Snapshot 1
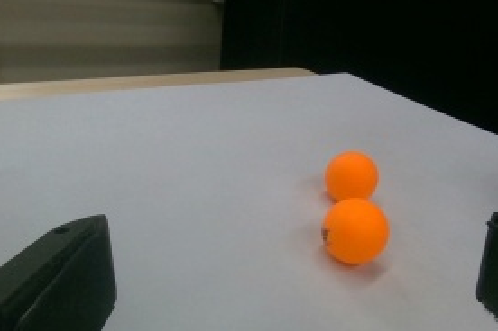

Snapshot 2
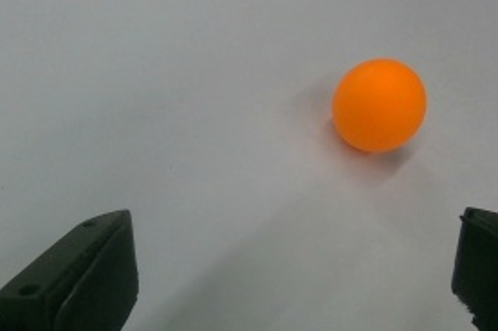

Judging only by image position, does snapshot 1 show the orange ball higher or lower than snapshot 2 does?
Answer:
lower
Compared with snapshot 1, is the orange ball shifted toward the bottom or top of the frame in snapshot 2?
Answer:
top
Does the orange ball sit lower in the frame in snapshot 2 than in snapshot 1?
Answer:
no
